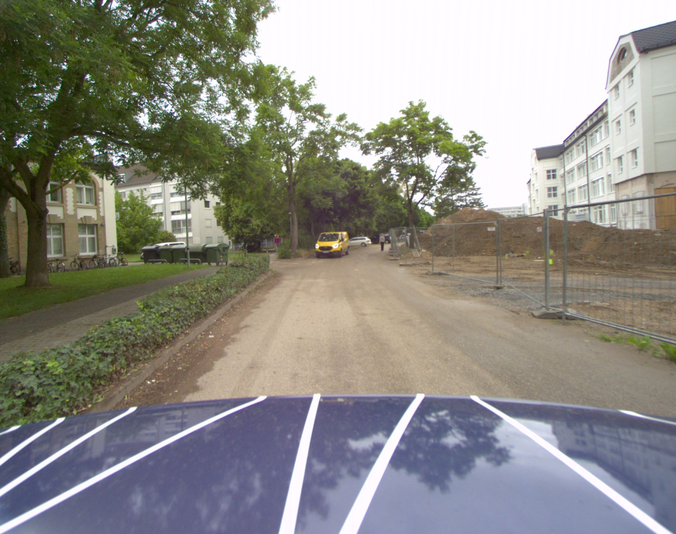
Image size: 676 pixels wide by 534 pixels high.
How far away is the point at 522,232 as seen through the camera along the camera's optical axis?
763 inches

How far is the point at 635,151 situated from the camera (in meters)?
31.5

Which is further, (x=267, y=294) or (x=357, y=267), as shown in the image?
(x=357, y=267)

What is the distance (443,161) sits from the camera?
65.0ft

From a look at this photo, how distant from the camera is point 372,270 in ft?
51.4

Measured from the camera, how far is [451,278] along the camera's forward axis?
40.6 ft

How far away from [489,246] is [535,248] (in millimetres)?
2330

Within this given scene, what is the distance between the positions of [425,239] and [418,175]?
8.87m

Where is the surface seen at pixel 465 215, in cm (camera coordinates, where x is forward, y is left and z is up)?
(3608, -1455, 602)

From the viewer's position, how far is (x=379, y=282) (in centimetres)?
1152

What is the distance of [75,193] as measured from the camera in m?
19.9

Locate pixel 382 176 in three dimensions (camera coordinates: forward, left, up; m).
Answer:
(24.92, -3.58, 7.42)

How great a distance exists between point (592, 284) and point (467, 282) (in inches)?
136

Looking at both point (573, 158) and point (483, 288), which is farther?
point (573, 158)

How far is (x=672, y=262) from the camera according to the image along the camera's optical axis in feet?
40.3

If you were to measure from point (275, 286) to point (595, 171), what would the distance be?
6065 cm

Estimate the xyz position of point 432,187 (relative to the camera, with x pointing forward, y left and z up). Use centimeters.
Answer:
(2062, -620, 536)

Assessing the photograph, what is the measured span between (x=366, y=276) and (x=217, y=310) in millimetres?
7916

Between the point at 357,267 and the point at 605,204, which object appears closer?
the point at 357,267

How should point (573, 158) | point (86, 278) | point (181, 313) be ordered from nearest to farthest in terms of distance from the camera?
point (181, 313), point (86, 278), point (573, 158)

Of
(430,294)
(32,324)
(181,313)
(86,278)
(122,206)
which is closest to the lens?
(181,313)

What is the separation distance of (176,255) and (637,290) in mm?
21955

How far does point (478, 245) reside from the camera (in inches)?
795
